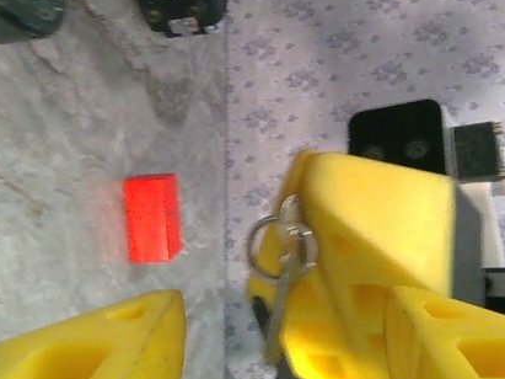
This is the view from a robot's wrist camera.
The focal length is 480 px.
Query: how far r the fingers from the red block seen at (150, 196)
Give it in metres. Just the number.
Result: 0.266
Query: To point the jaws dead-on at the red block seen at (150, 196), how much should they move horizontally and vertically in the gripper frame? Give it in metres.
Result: 0.092 to the left; 0.117 down
